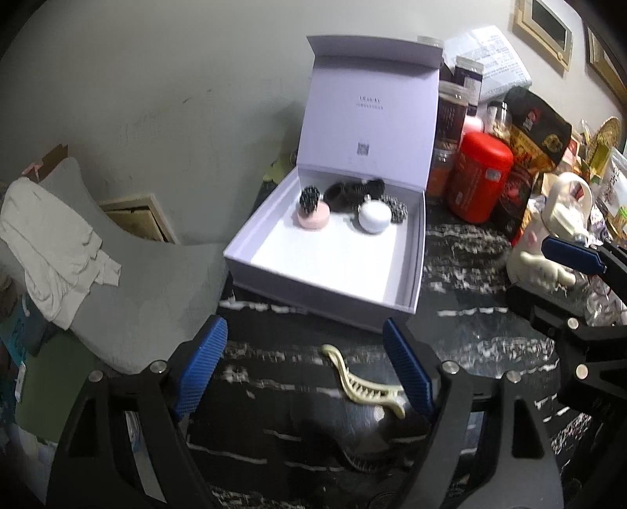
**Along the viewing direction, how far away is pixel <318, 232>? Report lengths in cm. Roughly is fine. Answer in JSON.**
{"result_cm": 37}

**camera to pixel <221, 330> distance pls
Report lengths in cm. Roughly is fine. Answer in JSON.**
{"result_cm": 11}

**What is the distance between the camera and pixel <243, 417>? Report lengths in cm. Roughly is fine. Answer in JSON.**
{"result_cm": 20}

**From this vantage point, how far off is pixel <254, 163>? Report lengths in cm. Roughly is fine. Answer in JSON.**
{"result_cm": 60}

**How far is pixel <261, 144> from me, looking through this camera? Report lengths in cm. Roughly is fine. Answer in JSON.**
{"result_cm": 55}

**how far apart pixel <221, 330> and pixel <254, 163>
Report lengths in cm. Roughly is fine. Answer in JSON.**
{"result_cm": 56}

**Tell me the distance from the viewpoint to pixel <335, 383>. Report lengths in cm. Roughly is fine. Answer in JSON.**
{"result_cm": 22}

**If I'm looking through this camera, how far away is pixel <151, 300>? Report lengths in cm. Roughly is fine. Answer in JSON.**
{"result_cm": 62}

